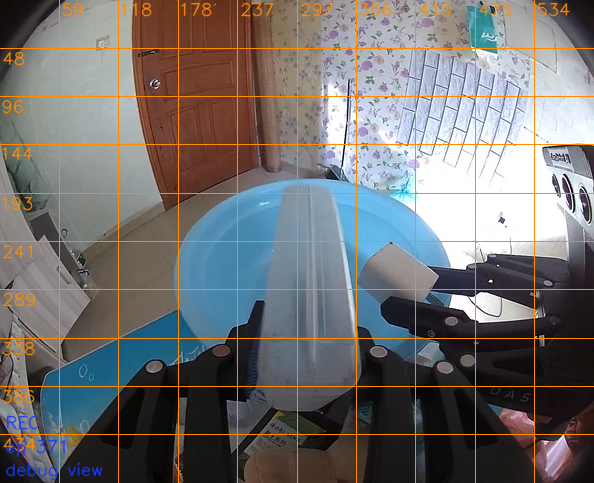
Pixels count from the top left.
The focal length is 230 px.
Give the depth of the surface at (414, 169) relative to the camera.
Roughly 1.118 m.
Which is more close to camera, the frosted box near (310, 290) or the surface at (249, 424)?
The frosted box near (310, 290).
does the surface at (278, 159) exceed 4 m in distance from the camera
Nope.
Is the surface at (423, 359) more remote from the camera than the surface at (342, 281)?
Yep.
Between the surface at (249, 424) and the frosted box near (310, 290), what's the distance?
Roughly 0.145 m.
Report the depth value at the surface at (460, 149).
Roughly 0.871 m.
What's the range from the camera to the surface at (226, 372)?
Roughly 0.068 m.
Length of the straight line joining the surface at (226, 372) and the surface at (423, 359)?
Roughly 0.214 m.
